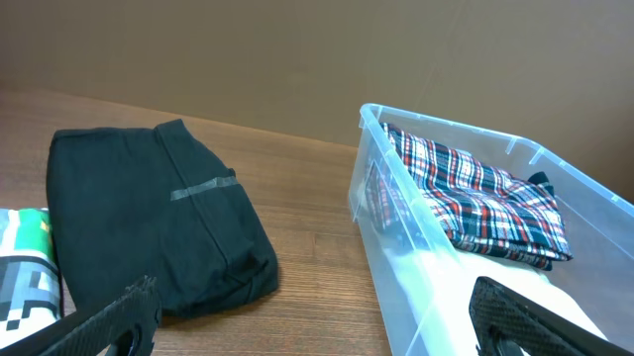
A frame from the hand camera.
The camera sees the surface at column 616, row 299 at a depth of 0.321 m.
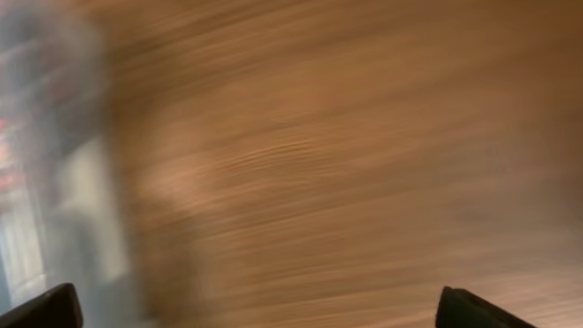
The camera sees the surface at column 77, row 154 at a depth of 0.314 m.
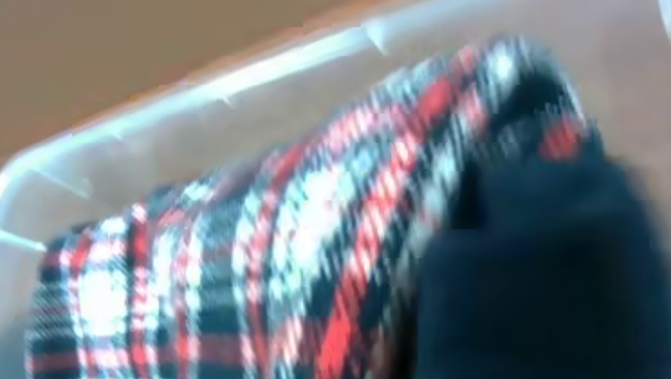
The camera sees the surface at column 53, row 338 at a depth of 0.207 m.
